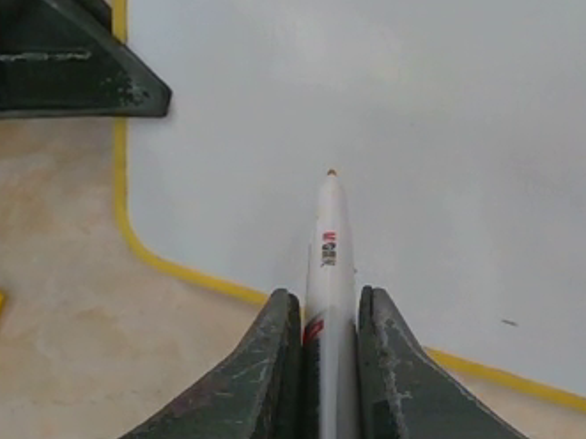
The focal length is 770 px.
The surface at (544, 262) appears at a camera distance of 265 millimeters.
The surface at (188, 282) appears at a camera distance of 366 millimeters.
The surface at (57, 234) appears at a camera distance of 391 millimeters.
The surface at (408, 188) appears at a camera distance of 278 millimeters.
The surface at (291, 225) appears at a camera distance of 307 millimeters.
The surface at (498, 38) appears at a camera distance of 242 millimeters.
